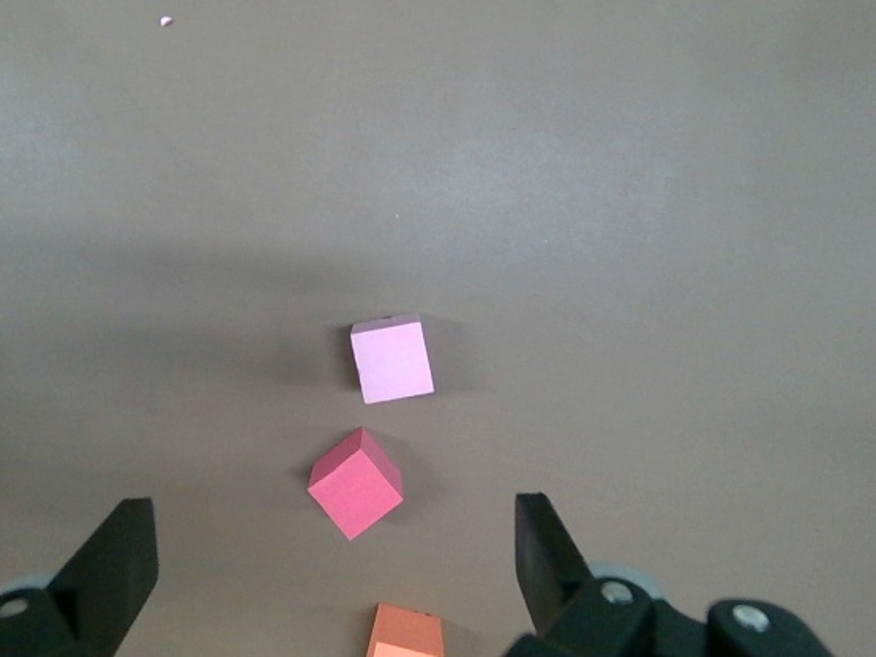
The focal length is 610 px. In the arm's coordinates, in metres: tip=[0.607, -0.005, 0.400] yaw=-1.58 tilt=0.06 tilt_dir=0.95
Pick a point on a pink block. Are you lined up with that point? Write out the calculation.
Pink block: at (390, 348)
Going straight down, the gripper lands at: (382, 308)
Gap right in the image: about 0.008 m
Gap up in the image: about -0.026 m
Image right, in the arm's axes = (cos(yaw), sin(yaw)) = (cos(-1.58), sin(-1.58)) = (-0.009, -1.000)
Image up, in the arm's axes = (-sin(yaw), cos(yaw)) = (1.000, -0.009)
Move = gap right * image right + gap up * image up = 0.008 * (-0.009, -1.000) + (-0.026) * (1.000, -0.009) = (-0.026, -0.008) m
Goal = tip + move = (0.607, -0.005) + (-0.026, -0.008) = (0.581, -0.013) m
Length of the move = sqrt((-0.026)^2 + (-0.008)^2) = 0.027 m
Lined up (within 0.02 m)? 0.027 >= 0.02, so no
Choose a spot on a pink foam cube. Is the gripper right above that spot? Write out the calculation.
Pink foam cube: at (354, 484)
Going straight down, the gripper lands at: (382, 308)
Gap right in the image: about -0.024 m
Gap up in the image: about -0.142 m
Image right, in the arm's axes = (cos(yaw), sin(yaw)) = (cos(-1.58), sin(-1.58)) = (-0.009, -1.000)
Image up, in the arm's axes = (-sin(yaw), cos(yaw)) = (1.000, -0.009)
Move = gap right * image right + gap up * image up = -0.024 * (-0.009, -1.000) + (-0.142) * (1.000, -0.009) = (-0.142, 0.025) m
Goal = tip + move = (0.607, -0.005) + (-0.142, 0.025) = (0.465, 0.020) m
Length of the move = sqrt((-0.142)^2 + 0.025^2) = 0.144 m
Lined up (within 0.02 m)? 0.144 >= 0.02, so no
